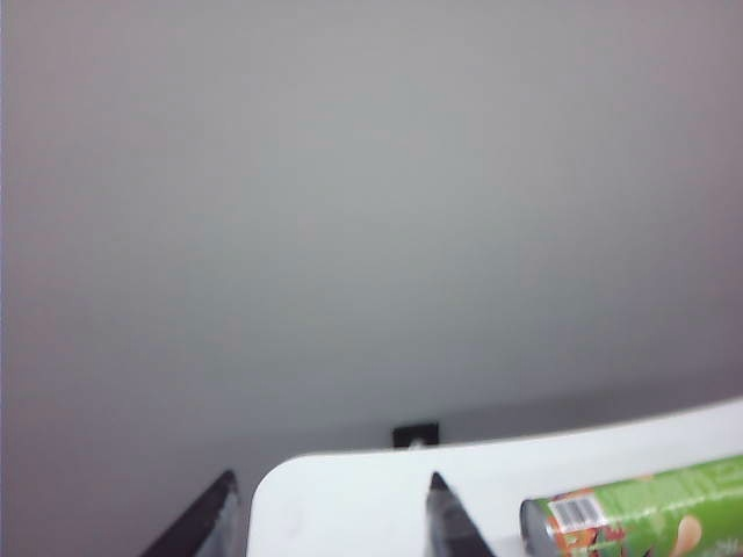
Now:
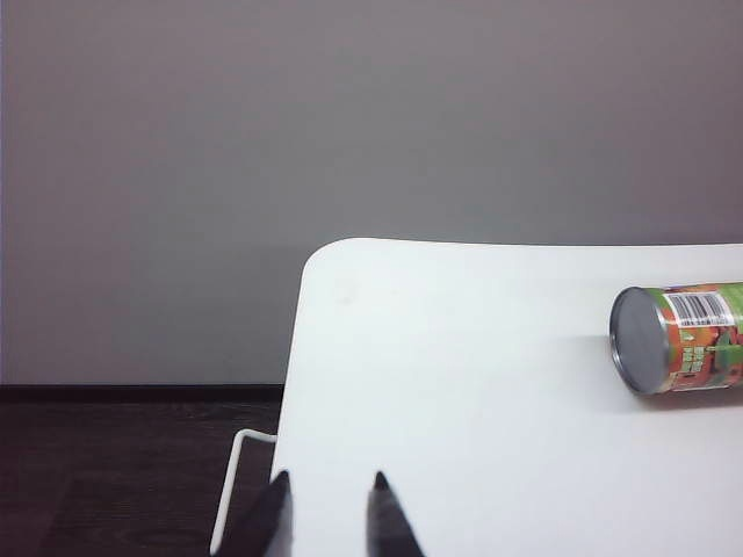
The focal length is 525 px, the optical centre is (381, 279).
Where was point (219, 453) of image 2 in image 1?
out of view
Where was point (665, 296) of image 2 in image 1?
[551, 505]
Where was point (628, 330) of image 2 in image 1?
[533, 533]
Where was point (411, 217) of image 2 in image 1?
[356, 397]
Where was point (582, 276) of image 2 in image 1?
[497, 472]
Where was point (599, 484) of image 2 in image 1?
out of view
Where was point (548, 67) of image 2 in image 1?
[450, 264]
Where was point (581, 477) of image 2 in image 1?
out of view
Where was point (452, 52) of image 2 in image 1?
[369, 263]
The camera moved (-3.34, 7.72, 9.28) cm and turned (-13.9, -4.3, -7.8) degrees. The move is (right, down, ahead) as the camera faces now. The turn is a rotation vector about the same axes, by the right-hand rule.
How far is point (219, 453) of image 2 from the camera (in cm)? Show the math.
In image 1: out of view, so can't triangulate
Depth by eye ~ 118.2 cm
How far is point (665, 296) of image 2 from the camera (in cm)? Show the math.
In image 1: (551, 505)
Lens distortion: small
With the camera's turn undone = (551, 505) rotated by (13.9, 4.3, 7.8) degrees = (558, 392)
Disparity in x = 558 - 665 = -107 px
Pixels from centre = 558 - 381 = 177 px
Depth = (focal length * move right - pixels from centre * move ahead) / disparity = (525 * (-3.34) - 177 * 9.28) / (-107) = (-1753.5 - 1642.56) / (-107) = -3396.06 / (-107) = 31.7 cm
